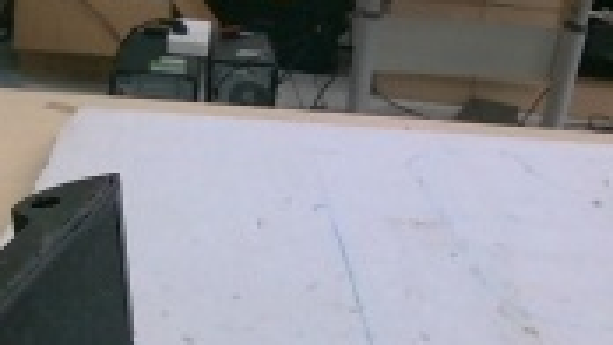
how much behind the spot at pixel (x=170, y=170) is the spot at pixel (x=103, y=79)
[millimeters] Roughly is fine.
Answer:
2149 millimeters, approximately.
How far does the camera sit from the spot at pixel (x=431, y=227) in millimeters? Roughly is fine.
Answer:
About 348 millimeters from the camera.
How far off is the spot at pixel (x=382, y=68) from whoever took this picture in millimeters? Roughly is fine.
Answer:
Roughly 1986 millimeters.
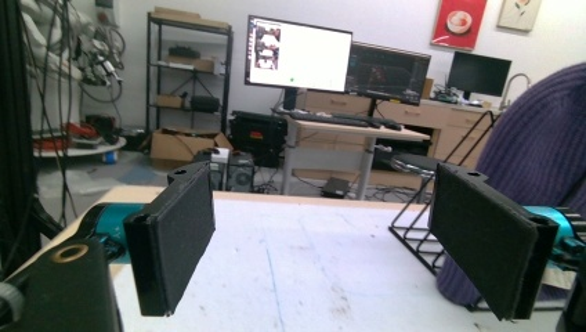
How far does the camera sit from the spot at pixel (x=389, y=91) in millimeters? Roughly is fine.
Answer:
About 1962 millimeters from the camera.
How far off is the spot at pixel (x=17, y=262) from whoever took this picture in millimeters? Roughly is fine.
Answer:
Roughly 966 millimeters.
